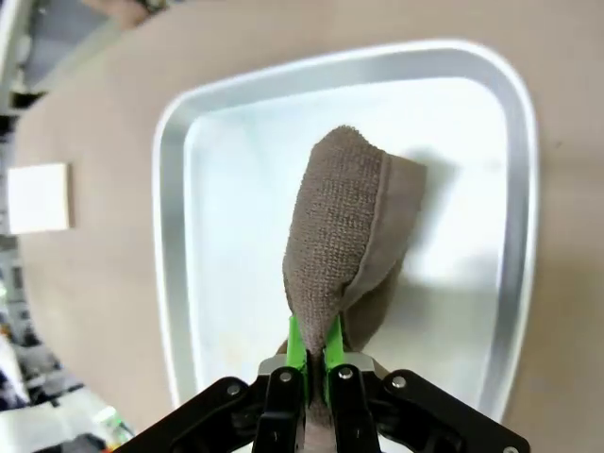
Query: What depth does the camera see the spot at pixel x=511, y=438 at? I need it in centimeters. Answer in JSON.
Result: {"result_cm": 6.4}
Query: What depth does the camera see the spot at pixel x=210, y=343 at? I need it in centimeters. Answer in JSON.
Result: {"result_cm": 31.4}
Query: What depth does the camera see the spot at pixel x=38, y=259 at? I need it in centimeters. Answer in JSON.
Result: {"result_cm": 60.9}
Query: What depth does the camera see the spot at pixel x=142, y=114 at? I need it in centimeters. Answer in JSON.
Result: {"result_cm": 34.1}
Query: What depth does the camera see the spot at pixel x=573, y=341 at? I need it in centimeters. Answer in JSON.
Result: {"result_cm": 16.0}
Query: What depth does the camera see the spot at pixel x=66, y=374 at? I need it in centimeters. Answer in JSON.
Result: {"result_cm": 175.0}
